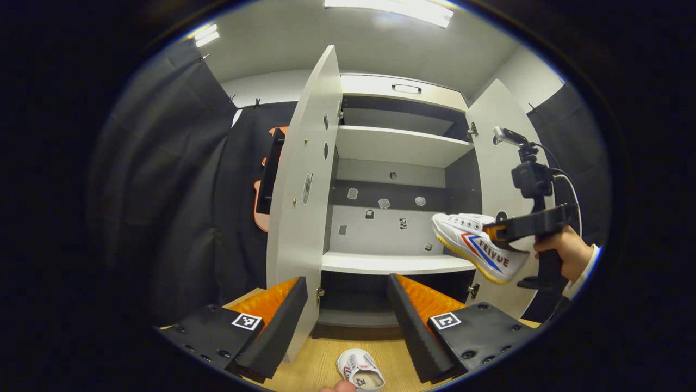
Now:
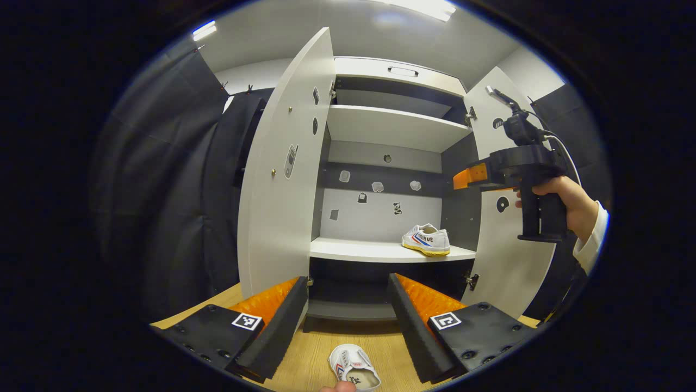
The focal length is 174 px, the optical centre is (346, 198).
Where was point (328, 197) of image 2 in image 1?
[337, 214]
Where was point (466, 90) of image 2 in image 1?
[468, 105]
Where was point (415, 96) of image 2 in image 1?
[418, 113]
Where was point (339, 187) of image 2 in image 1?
[347, 204]
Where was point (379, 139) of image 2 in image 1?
[385, 156]
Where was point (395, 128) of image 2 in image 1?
[400, 146]
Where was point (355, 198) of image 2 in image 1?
[362, 214]
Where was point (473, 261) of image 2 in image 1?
[474, 272]
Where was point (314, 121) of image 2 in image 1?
[325, 146]
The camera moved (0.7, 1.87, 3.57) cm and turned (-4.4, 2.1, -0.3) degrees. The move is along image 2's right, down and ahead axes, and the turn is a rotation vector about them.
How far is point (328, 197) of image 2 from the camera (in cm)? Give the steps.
Same point in image 1: (337, 214)
Lens distortion: small
Without the rotation = (337, 214) rotated by (4.4, -2.1, 0.3) degrees = (331, 201)
Disparity in y = 201 - 197 = 4 px, too small to triangulate
Depth by eye ≈ 71.4 cm
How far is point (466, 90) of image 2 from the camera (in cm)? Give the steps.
Same point in image 1: (468, 105)
Lens distortion: too large to triangulate
Depth by eye ≈ 43.1 cm
